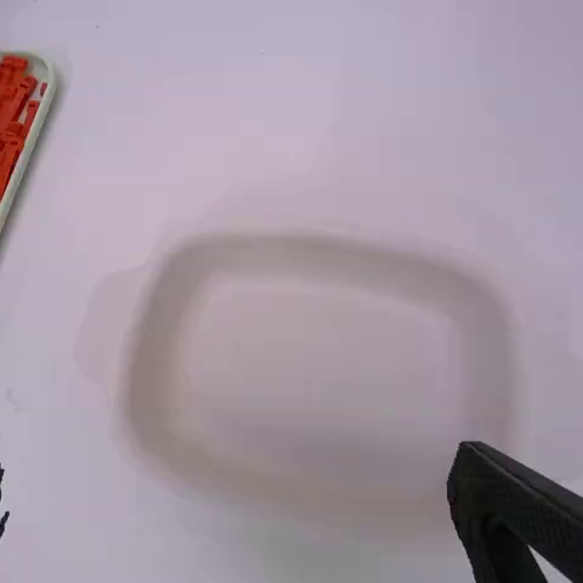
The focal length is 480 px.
In the gripper's forward direction, the gap from the tips to the white bowl near 321,354 measures 15.2 centimetres.
The horizontal offset in the image from the tool tip to the white bowl near 321,354 is 5.1 centimetres right.
